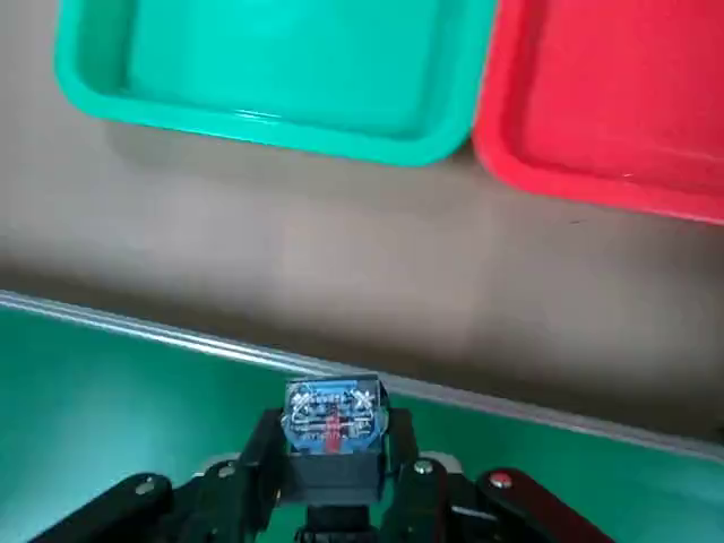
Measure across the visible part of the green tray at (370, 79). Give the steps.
Real span ≈ 25.8 cm
Edge pixels: (59, 82), (479, 82)
Apparent span = 479 - 59 = 420 px
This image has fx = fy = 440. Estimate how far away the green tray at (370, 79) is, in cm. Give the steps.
Depth = focal length × real span / apparent span = 440 × 25.8 / 420 = 27.0 cm
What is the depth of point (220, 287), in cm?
29.4
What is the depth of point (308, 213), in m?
0.286
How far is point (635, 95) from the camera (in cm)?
25.6
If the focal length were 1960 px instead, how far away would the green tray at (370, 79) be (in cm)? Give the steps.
Depth = focal length × real span / apparent span = 1960 × 25.8 / 420 = 120.4 cm
